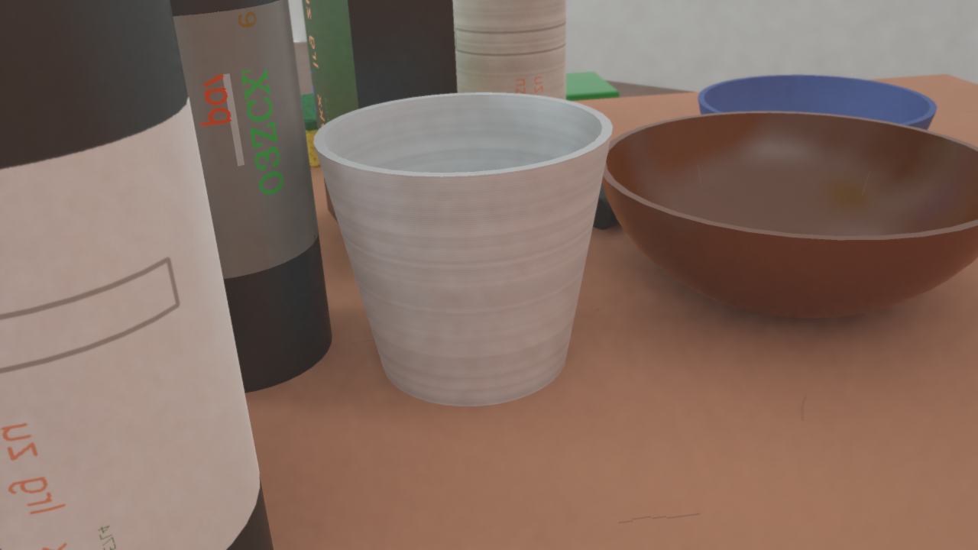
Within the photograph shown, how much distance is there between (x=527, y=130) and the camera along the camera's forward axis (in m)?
0.286

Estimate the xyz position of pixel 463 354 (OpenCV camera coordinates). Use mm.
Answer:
(-7, 23, 246)

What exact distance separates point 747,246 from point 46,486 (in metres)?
0.197

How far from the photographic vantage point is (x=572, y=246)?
0.242m

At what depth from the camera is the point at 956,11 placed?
2.730 m

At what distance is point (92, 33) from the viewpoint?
10.9 cm

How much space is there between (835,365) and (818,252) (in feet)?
0.145

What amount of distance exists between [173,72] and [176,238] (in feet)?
0.081

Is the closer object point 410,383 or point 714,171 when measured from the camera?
point 410,383

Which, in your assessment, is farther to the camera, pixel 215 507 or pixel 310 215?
pixel 310 215

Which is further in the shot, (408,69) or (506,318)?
(408,69)

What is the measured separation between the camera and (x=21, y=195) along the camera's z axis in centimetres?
10.8

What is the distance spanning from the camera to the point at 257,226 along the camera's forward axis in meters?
0.250

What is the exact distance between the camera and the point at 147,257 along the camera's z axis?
0.123m

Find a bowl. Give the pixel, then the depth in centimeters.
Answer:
(797, 196), 36.4 centimeters

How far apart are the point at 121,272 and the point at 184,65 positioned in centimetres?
12.1

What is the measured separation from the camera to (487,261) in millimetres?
228

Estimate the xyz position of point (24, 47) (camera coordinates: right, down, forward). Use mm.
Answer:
(-56, -27, 103)
